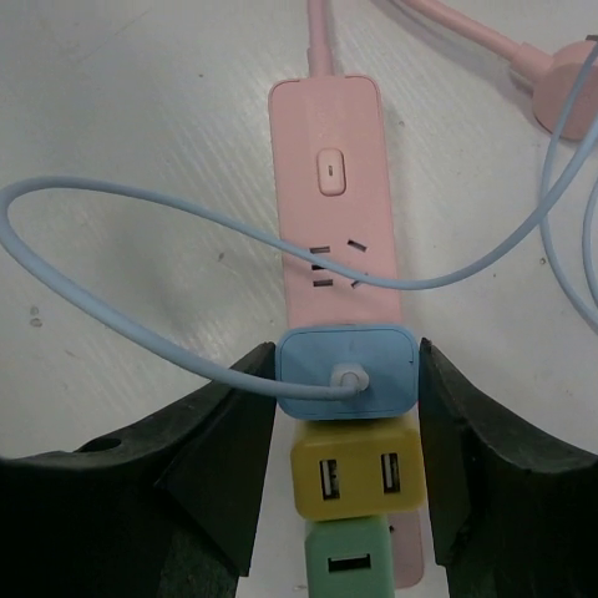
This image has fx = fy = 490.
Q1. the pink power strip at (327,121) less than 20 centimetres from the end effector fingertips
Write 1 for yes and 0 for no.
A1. 1

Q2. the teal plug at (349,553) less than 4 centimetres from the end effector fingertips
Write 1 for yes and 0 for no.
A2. 0

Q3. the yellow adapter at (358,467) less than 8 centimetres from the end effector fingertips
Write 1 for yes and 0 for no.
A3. 1

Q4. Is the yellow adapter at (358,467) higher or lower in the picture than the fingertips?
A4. lower

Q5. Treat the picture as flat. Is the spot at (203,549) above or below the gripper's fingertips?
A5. below

